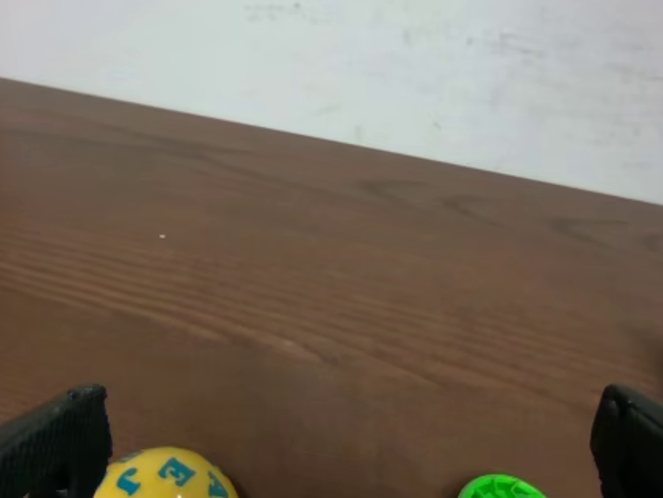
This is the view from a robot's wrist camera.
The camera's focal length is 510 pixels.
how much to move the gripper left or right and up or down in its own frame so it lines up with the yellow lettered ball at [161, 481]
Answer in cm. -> left 6.3, down 8.4
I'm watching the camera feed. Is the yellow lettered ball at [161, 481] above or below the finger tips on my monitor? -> below
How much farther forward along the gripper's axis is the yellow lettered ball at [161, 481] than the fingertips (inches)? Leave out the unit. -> 2.0
